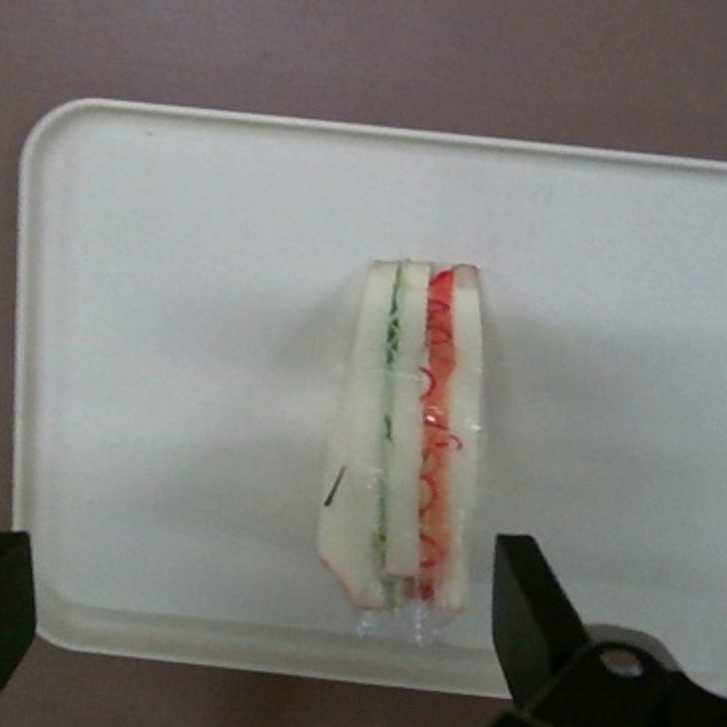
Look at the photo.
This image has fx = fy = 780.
- Which would take more copies to span the length of a table: the sandwich @ x=413, y=438 or the cream tray @ x=184, y=307?
- The sandwich
- If you swept your gaze across the photo from one side edge to the other, which edge, right or left, should you start from to reach the cream tray @ x=184, y=307 as early as possible?
- Left
